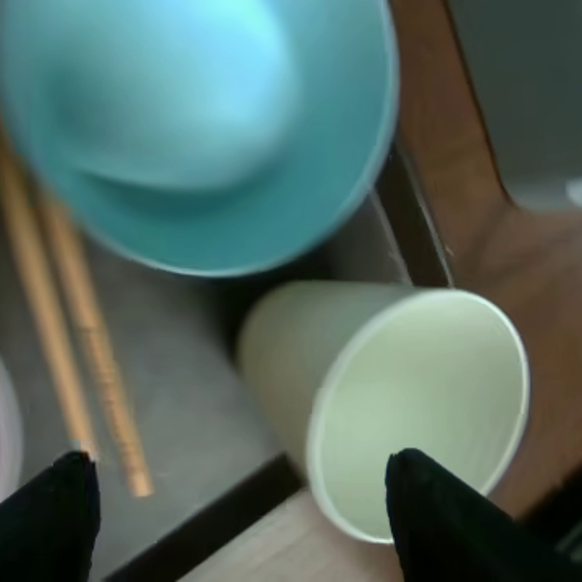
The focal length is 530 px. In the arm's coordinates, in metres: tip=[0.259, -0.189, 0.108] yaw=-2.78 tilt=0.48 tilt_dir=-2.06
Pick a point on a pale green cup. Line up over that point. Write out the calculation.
Pale green cup: at (416, 406)
Spot straight below the gripper: (127, 338)
Gap right in the picture ~ 0.092 m
Gap up in the picture ~ -0.020 m
Picture right, in the arm's axes = (cos(yaw), sin(yaw)) = (cos(-2.78), sin(-2.78)) = (-0.935, -0.354)
Picture up, in the arm's axes = (-sin(yaw), cos(yaw)) = (0.354, -0.935)
Move = gap right * picture right + gap up * picture up = 0.092 * (-0.935, -0.354) + (-0.020) * (0.354, -0.935) = (-0.093, -0.014) m
Goal = tip + move = (0.259, -0.189) + (-0.093, -0.014) = (0.166, -0.203) m
Distance to move = sqrt((-0.093)**2 + (-0.014)**2) = 0.094 m
Already lined up (within 0.02 m)? 0.094 >= 0.02, so no
